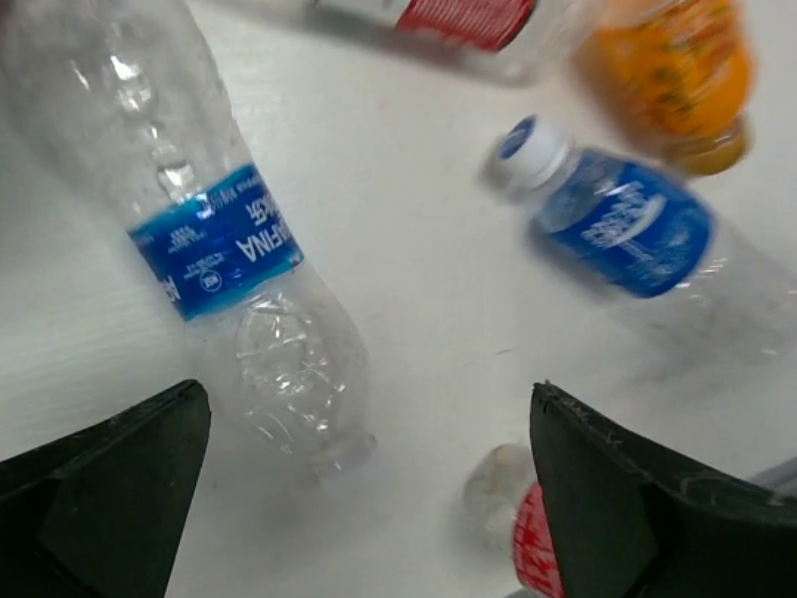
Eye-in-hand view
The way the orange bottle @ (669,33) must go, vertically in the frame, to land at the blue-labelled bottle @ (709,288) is down.
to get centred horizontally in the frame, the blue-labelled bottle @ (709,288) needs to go left.
